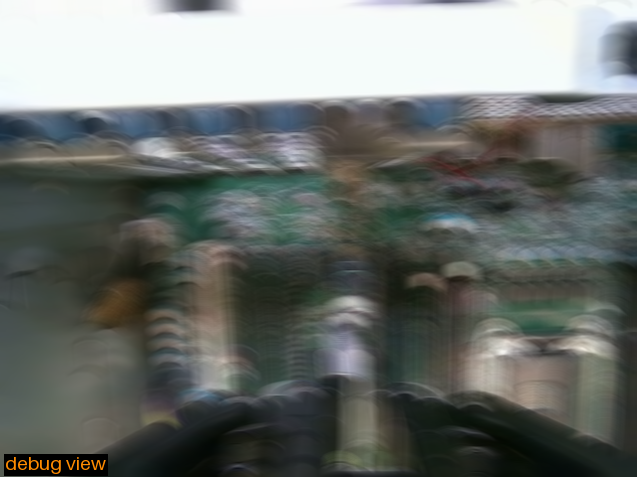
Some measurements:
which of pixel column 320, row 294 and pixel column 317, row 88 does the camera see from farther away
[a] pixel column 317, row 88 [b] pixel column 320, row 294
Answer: [b]
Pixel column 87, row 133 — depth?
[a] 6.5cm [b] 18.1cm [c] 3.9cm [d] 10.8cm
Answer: [d]
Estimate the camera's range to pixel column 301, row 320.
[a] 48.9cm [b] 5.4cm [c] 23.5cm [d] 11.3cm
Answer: [c]
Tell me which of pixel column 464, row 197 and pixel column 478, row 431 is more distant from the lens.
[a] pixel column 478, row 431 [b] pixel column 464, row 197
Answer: [b]
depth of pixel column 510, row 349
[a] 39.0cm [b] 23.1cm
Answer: [b]
